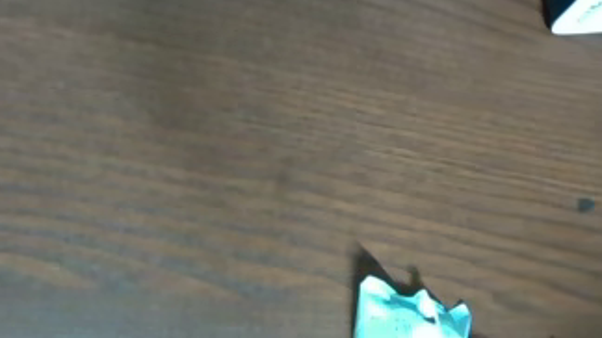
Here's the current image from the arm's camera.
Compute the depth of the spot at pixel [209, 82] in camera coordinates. 0.37 m
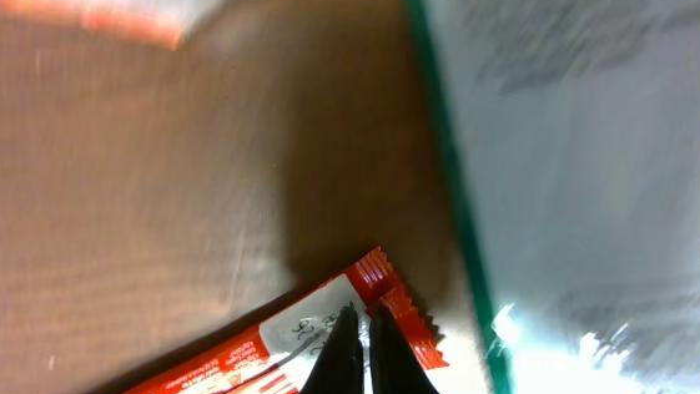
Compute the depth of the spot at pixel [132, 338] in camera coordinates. 0.11 m
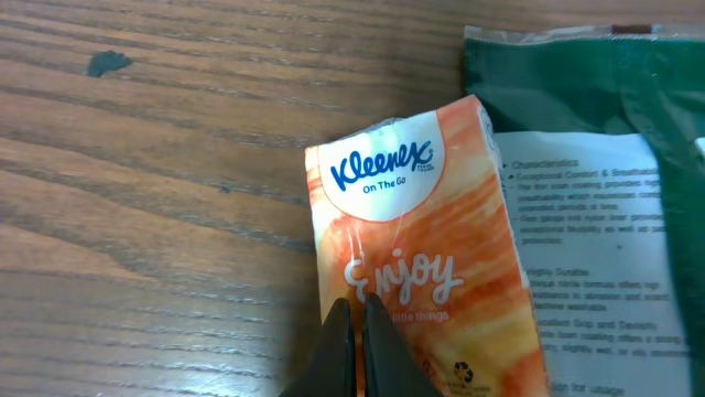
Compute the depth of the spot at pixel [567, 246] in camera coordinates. 0.11 m
